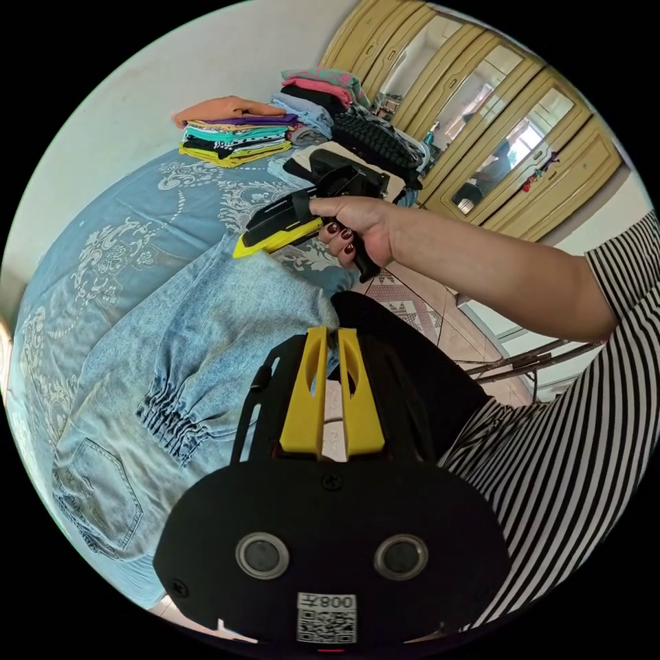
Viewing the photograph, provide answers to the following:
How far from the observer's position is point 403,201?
29.13 inches

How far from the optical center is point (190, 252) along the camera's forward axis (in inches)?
14.94

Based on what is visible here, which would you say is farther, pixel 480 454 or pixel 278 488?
pixel 480 454

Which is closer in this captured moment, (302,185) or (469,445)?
(469,445)

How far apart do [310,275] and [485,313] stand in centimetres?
197.5

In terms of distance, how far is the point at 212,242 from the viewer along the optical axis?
16.01 inches

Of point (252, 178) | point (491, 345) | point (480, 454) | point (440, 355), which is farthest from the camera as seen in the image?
point (491, 345)

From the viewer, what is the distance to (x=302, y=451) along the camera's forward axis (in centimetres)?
6.2

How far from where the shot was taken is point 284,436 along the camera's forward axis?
0.065 m

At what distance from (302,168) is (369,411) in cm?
76.6

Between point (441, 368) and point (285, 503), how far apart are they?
1.115 ft

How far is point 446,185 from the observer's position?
1005 millimetres

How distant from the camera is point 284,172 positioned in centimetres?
54.0

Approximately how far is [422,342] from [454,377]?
89 millimetres

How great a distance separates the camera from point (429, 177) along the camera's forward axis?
100.6 cm

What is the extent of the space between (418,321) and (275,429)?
1.542m

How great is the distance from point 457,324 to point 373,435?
198.5 cm

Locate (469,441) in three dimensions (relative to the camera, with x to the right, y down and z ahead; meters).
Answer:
(0.215, 0.163, 0.233)

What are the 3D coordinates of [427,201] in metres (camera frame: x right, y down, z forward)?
(0.729, -1.045, 1.181)

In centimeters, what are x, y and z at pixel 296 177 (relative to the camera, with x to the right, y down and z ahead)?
(-13.1, -57.0, 54.9)

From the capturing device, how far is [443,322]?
5.150 feet

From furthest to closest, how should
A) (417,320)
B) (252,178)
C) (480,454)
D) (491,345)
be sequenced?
(491,345) → (417,320) → (252,178) → (480,454)

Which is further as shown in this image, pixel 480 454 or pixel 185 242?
pixel 185 242
